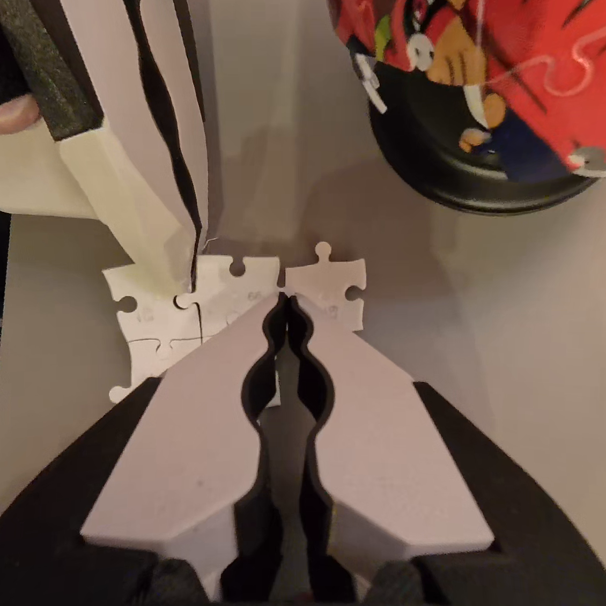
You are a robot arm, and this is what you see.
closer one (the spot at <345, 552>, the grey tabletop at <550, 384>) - The spot at <345, 552>.
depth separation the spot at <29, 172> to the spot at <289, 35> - 0.05 m.
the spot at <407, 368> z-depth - 0.15 m.
